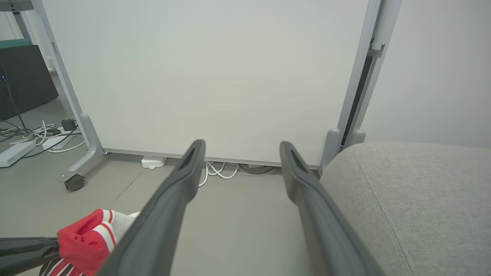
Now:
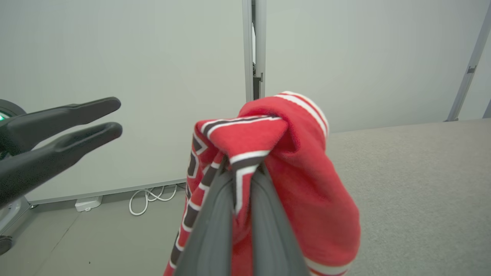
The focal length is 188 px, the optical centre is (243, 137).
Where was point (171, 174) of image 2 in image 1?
[233, 152]
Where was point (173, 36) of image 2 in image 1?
out of view
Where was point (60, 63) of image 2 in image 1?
[148, 9]
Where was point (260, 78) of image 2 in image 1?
[378, 52]
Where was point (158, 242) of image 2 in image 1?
[213, 223]
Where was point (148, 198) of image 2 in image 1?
[208, 171]
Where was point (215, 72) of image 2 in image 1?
[318, 37]
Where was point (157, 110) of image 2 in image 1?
[237, 76]
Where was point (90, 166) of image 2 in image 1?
[161, 126]
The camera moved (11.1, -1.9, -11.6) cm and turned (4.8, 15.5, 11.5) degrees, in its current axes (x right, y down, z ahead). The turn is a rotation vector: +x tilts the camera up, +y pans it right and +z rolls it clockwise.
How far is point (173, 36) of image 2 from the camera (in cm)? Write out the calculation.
Match in image 1: out of view, so can't triangulate
Estimated depth ≈ 60.1 cm
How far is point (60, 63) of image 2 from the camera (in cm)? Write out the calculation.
Match in image 1: (148, 9)
Lens distortion: too large to triangulate
Estimated depth ≈ 56.7 cm
